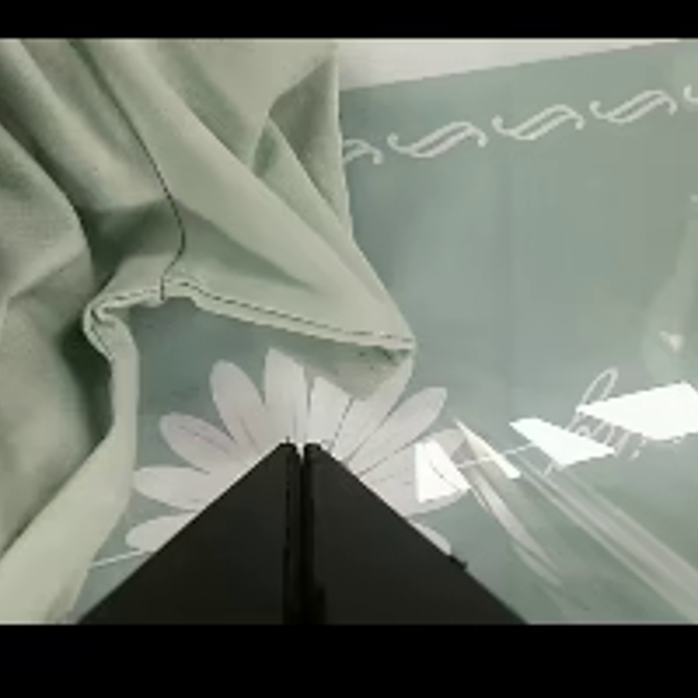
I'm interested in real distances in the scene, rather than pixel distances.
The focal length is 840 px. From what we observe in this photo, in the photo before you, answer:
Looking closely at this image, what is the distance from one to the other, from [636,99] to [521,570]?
17.8cm

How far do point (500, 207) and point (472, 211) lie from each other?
1.0 cm

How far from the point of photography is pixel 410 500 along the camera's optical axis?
0.30m

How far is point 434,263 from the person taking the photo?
271mm

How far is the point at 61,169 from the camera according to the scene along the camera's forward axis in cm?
22.4

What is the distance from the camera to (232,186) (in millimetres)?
232

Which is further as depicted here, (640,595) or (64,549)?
(640,595)

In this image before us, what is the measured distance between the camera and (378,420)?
0.932ft

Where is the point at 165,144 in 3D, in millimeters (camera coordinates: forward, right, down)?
(226, -50, -56)

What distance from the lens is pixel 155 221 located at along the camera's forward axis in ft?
0.78

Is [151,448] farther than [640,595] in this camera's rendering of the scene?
No

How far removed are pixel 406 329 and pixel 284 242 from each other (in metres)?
0.06

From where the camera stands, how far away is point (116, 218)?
0.23 metres

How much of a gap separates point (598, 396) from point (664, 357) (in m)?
0.03

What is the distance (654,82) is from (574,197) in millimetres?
44

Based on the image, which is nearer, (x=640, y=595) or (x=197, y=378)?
(x=197, y=378)

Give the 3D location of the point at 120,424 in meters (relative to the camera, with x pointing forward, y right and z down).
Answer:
(0.251, -0.069, 0.023)

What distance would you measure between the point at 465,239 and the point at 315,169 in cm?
5.7

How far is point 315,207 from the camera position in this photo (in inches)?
9.73

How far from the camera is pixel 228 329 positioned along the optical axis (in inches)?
10.02

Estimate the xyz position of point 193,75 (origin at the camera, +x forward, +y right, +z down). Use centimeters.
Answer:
(22.4, -4.2, -7.4)
